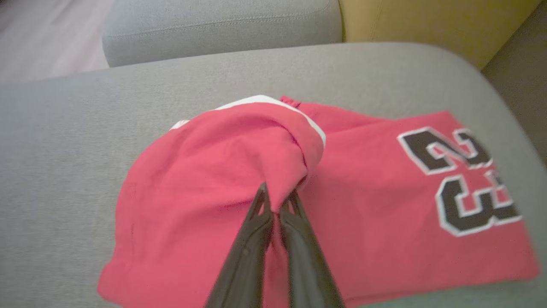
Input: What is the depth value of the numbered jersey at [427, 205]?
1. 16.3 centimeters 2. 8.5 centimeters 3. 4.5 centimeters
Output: 1. 16.3 centimeters
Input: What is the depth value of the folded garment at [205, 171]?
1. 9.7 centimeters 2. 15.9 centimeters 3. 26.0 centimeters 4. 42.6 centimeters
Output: 2. 15.9 centimeters
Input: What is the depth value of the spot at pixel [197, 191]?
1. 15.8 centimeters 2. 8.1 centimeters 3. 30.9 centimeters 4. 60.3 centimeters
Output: 1. 15.8 centimeters
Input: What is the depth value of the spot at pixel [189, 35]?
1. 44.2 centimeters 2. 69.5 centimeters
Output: 1. 44.2 centimeters
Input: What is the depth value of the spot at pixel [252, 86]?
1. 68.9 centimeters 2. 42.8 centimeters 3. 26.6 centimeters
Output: 3. 26.6 centimeters
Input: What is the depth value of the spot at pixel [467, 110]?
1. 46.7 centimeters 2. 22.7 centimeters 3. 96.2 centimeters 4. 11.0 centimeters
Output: 2. 22.7 centimeters
